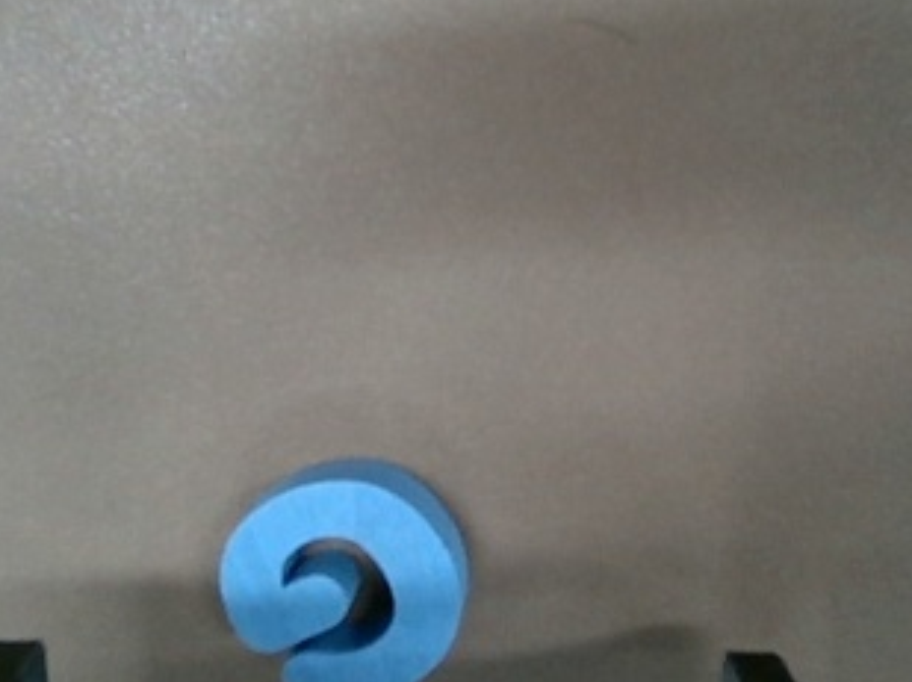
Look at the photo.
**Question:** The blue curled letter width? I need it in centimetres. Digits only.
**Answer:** 3.3

